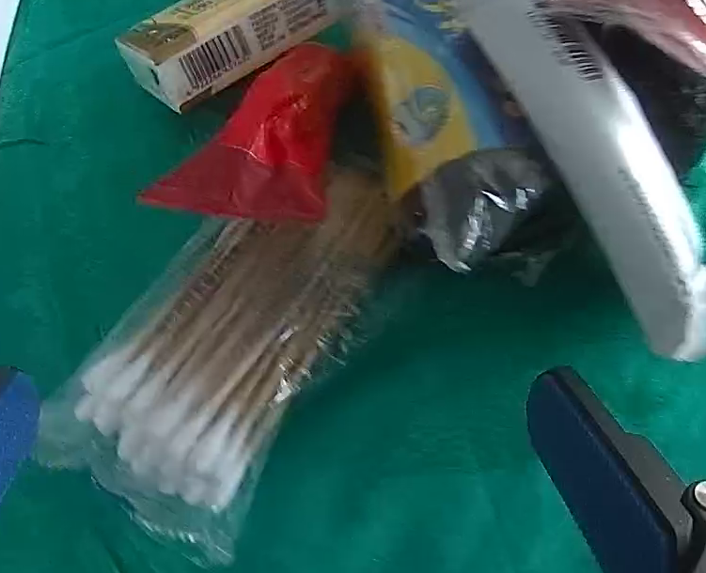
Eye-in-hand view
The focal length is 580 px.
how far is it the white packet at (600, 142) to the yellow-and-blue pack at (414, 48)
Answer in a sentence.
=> The white packet at (600, 142) and the yellow-and-blue pack at (414, 48) sit about 5.9 cm from each other.
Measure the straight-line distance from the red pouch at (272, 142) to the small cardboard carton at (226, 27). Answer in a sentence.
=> Measured in 3D, the distance from the red pouch at (272, 142) to the small cardboard carton at (226, 27) is 7.0 cm.
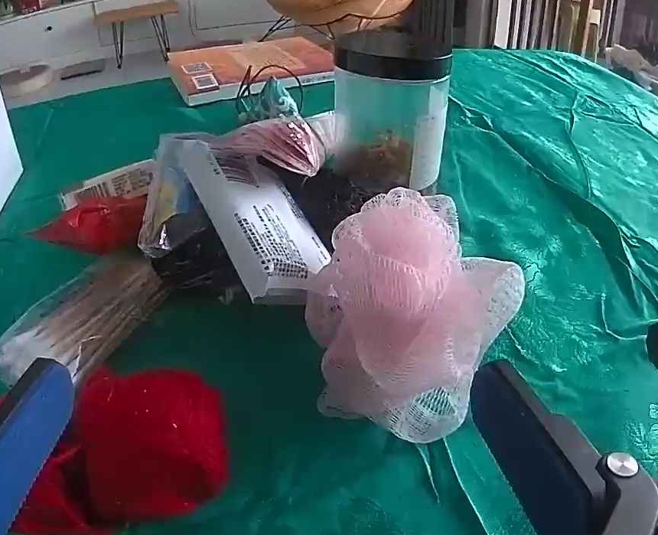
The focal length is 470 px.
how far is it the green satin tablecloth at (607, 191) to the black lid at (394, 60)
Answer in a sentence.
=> The green satin tablecloth at (607, 191) and the black lid at (394, 60) sit about 25.5 cm from each other.
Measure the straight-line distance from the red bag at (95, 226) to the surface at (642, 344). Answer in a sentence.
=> Measured in 3D, the distance from the red bag at (95, 226) to the surface at (642, 344) is 34.2 cm.
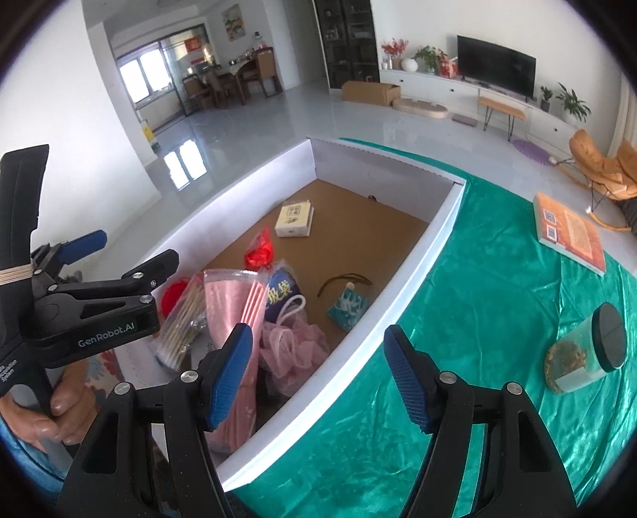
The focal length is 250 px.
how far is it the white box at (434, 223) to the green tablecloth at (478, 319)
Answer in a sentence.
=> The white box at (434, 223) and the green tablecloth at (478, 319) sit about 14.2 cm from each other.
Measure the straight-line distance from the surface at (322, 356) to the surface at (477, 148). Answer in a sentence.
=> Measured in 3D, the distance from the surface at (322, 356) to the surface at (477, 148) is 210.0 cm.
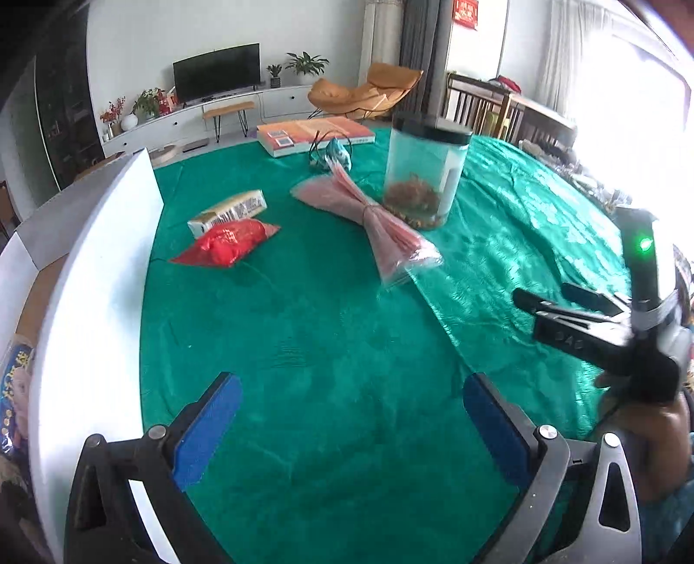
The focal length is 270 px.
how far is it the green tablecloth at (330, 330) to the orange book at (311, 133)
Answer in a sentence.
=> The green tablecloth at (330, 330) and the orange book at (311, 133) sit about 41.6 cm from each other.
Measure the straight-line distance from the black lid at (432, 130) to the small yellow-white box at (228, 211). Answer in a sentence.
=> Measured in 3D, the distance from the black lid at (432, 130) to the small yellow-white box at (228, 211) is 20.9 cm.
